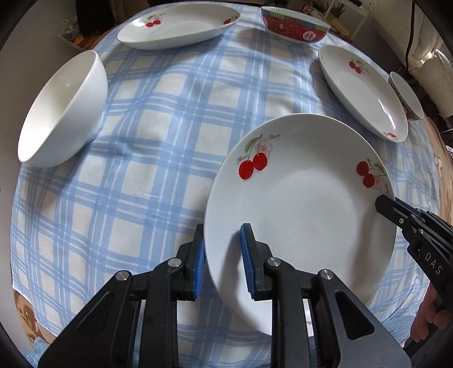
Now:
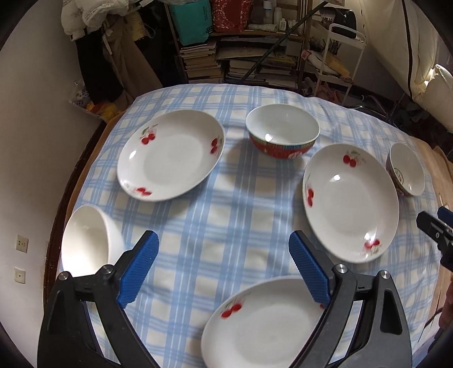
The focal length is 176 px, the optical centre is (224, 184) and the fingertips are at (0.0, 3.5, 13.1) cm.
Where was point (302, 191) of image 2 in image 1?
[320, 63]
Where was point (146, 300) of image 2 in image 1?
[119, 166]
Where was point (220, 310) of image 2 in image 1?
[236, 157]
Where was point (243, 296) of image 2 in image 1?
[268, 140]
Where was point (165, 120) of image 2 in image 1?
[174, 11]
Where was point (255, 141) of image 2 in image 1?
[272, 16]
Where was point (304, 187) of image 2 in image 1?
[321, 61]
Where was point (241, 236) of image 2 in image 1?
[259, 83]
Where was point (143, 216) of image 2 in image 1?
[138, 70]
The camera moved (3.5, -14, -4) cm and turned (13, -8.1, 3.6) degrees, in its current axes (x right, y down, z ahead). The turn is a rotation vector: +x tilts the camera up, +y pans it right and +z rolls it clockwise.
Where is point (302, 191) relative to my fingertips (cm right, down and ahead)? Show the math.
In image 1: (320, 63)
Lens distortion: too large to triangulate
Depth by eye: about 21.4 cm
Right of the camera: about 10.3 cm
Down from the camera: about 1.0 cm
Offset = (right, down, depth) - fingertips = (10.3, 1.0, 21.4) - (0.0, 3.5, 13.1) = (10.3, -2.5, 8.3) cm
Between the fingers? no
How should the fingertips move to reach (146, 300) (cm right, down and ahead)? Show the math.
In image 1: (119, 166)
Lens distortion: too large to triangulate
Depth by eye: about 18.6 cm
Right of the camera: about -10.8 cm
Down from the camera: about 16.2 cm
Offset = (right, down, depth) - fingertips = (-10.8, 16.2, 18.6) - (0.0, 3.5, 13.1) = (-10.8, 12.7, 5.5) cm
Between the fingers? no
